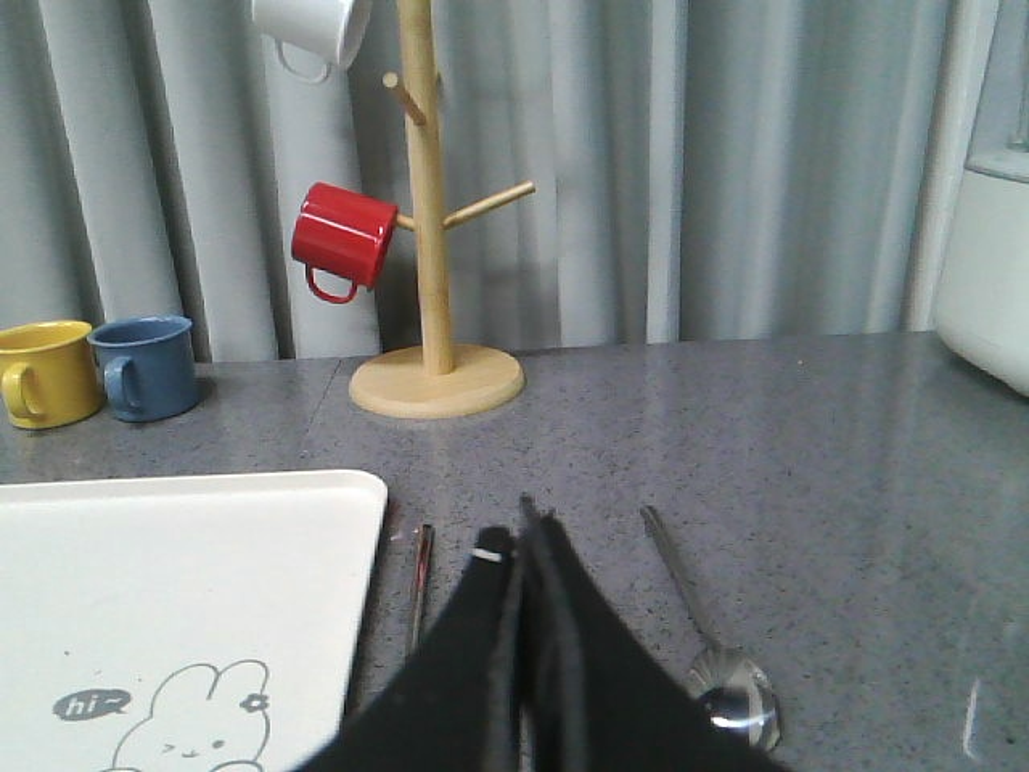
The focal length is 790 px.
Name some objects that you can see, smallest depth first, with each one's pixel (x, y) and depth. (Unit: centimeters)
- metal spoon: [738, 698], 33.6 cm
- white tray: [196, 623], 39.2 cm
- red mug: [341, 232], 60.7 cm
- yellow mug: [49, 375], 60.9 cm
- blue mug: [147, 364], 60.9 cm
- white appliance: [981, 309], 61.8 cm
- wooden mug rack: [439, 377], 66.7 cm
- gray curtain: [698, 168], 73.9 cm

